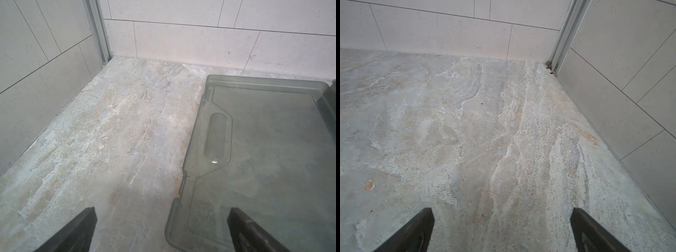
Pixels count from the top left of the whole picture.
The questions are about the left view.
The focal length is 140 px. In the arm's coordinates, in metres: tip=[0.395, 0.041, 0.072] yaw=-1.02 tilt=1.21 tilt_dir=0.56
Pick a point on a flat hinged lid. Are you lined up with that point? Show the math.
Flat hinged lid: at (283, 152)
Where the gripper would land if lowered straight down: (160, 235)
Gap right in the picture: about 0.174 m
Gap up in the picture: about 0.088 m
Picture right, in the arm's axes = (cos(yaw), sin(yaw)) = (cos(-1.02), sin(-1.02)) = (0.523, -0.852)
Picture up, in the arm's axes = (-sin(yaw), cos(yaw)) = (0.852, 0.523)
Move = gap right * picture right + gap up * picture up = 0.174 * (0.523, -0.852) + 0.088 * (0.852, 0.523) = (0.166, -0.102) m
Goal = tip + move = (0.395, 0.041) + (0.166, -0.102) = (0.561, -0.061) m
Length of the move = sqrt(0.166^2 + (-0.102)^2) = 0.195 m
Lined up (within 0.02 m)? 0.195 >= 0.02, so no
